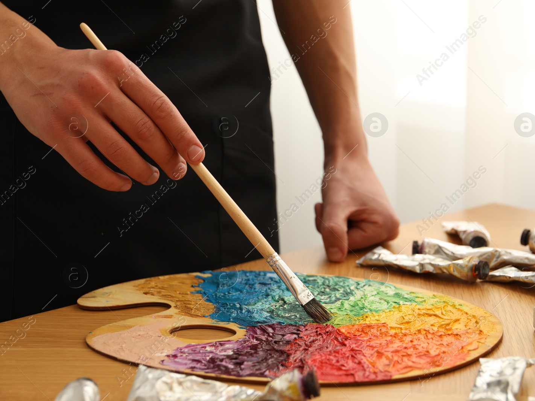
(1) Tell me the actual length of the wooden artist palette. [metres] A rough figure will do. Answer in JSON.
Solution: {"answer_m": 0.30}
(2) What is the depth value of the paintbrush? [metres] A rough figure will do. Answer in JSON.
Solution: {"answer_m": 0.58}
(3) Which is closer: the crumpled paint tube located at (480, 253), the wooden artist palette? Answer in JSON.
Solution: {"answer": "wooden artist palette"}
